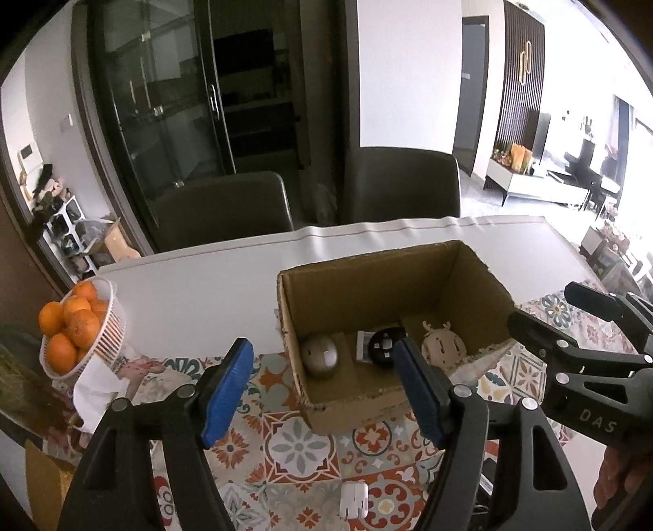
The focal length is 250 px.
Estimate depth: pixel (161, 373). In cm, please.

29.1cm

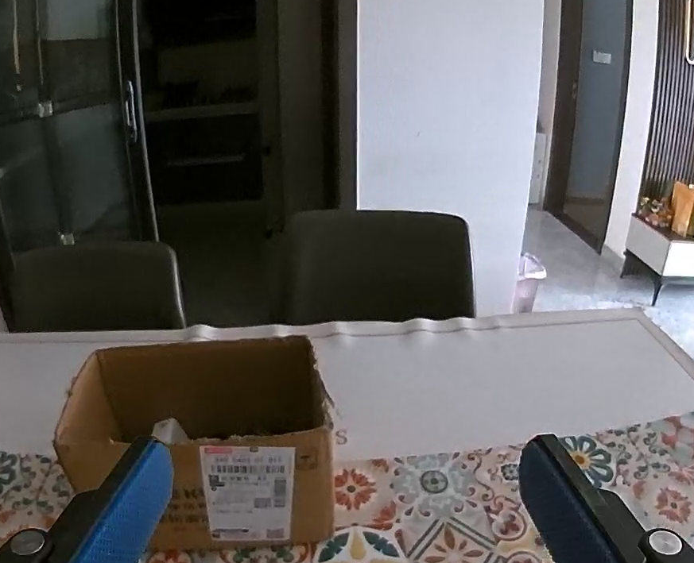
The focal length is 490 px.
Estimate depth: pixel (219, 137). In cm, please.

321.7cm

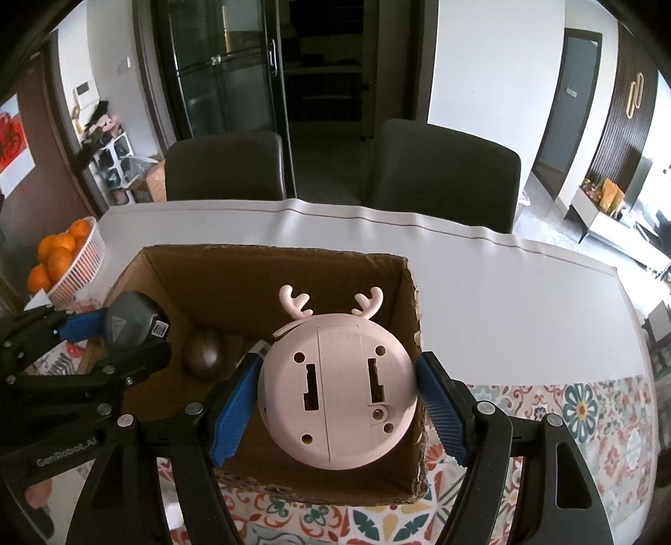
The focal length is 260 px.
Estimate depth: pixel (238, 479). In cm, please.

8.8cm

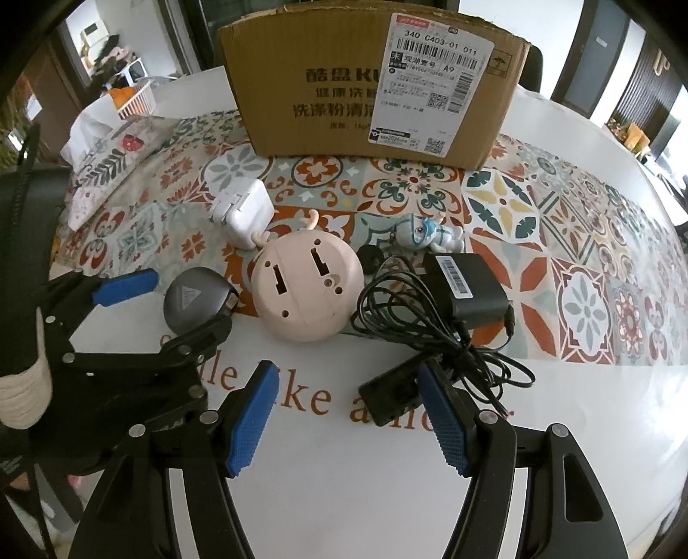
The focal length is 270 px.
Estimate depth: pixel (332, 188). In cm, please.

22.3cm

